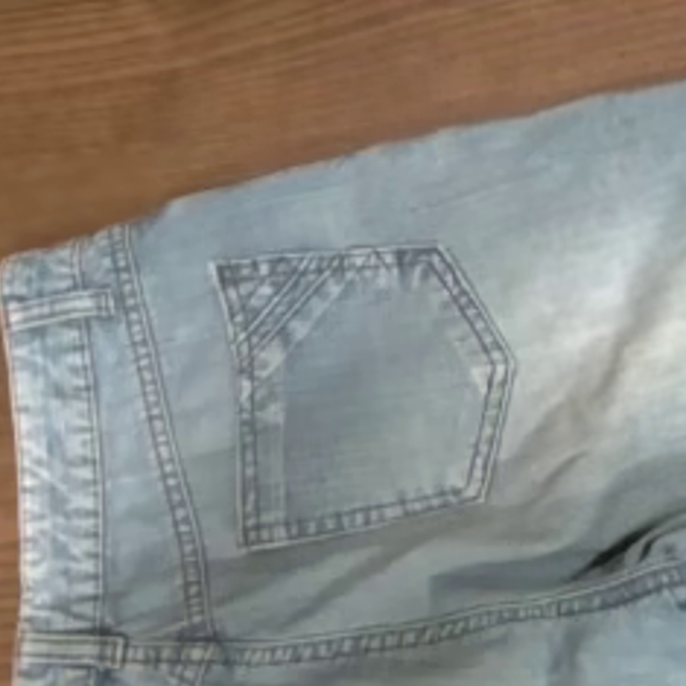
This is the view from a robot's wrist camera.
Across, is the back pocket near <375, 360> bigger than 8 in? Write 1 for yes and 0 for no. 0
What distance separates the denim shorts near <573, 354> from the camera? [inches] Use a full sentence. The denim shorts near <573, 354> lies at roughly 16.9 in from the camera.
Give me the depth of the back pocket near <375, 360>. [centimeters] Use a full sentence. The distance from the camera to the back pocket near <375, 360> is 43.8 cm.
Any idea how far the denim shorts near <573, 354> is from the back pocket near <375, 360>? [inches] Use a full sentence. The actual distance between the denim shorts near <573, 354> and the back pocket near <375, 360> is close to 3.5 in.
